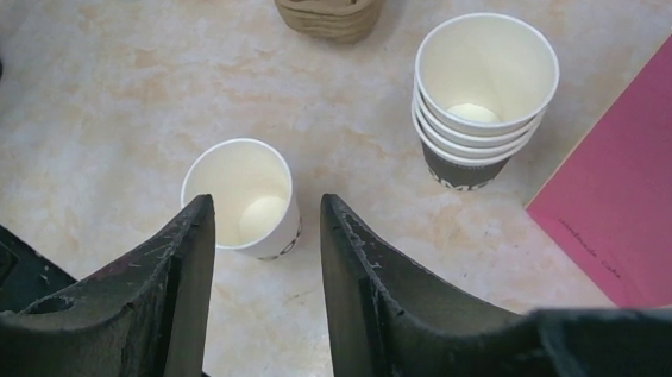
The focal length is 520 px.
The off-center distance of the pink sheet located at (660,201) from the gripper centerline is 8.1 in right.
The top cup located at (485,64) sits 11.7 in from the gripper's fingertips.
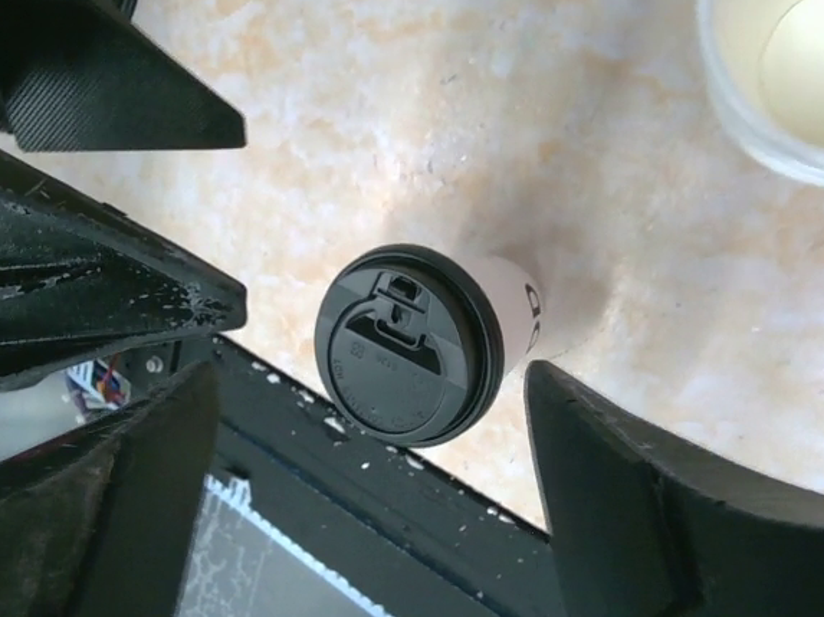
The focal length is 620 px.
The off-center distance of the black lid located at (407,324) from the gripper centerline is 0.5 in right.
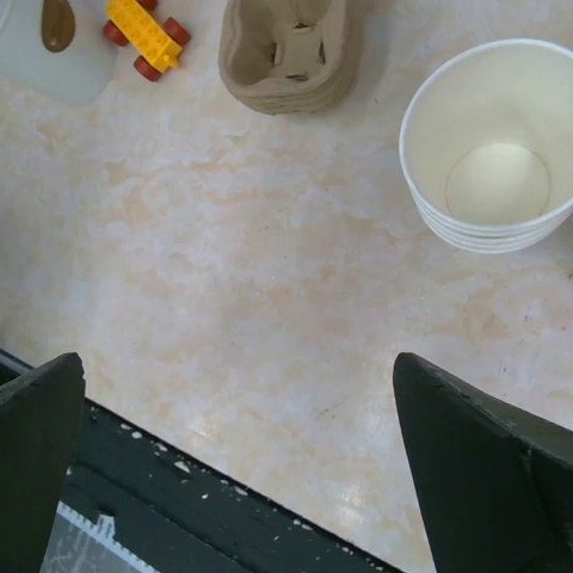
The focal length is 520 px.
The off-center distance of the top cup located at (541,116) from the gripper centerline is 6.3 in right.
